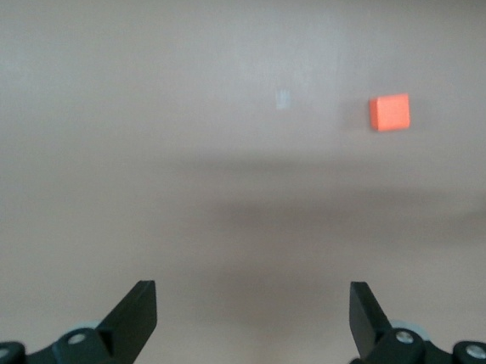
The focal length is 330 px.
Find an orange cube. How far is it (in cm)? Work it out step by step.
Position in the image: (389, 110)
Edges: (370, 114), (408, 110)
Size in pixels = √((408 − 370)² + (114 − 110)²) = 38 px
Physical size ≈ 5.8 cm
Distance = focal length × physical size ÷ size in pixels = 330 × 5.8 ÷ 38 = 50.4 cm
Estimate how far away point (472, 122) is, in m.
0.56
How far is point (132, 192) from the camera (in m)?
0.60
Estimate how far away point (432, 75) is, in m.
0.55
